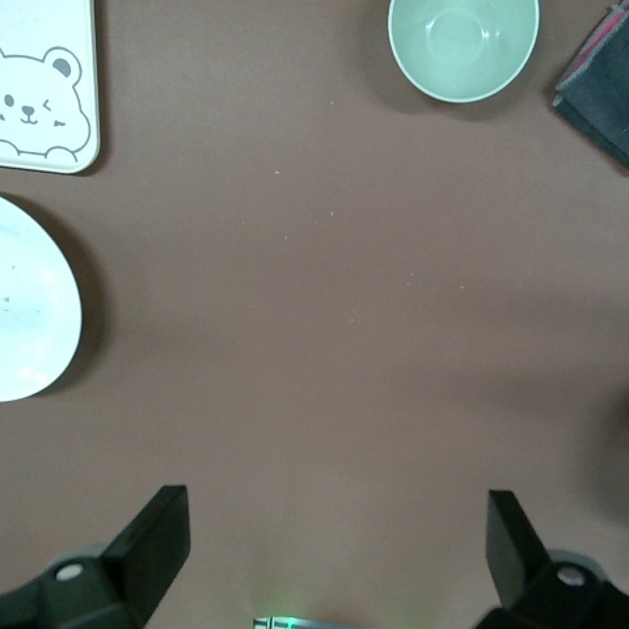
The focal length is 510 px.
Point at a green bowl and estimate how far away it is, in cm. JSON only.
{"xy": [460, 49], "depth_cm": 44.8}
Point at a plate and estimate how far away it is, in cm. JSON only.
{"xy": [15, 288], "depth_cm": 52.6}
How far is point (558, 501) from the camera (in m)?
0.586
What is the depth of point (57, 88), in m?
0.469
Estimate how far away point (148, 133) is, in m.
0.482
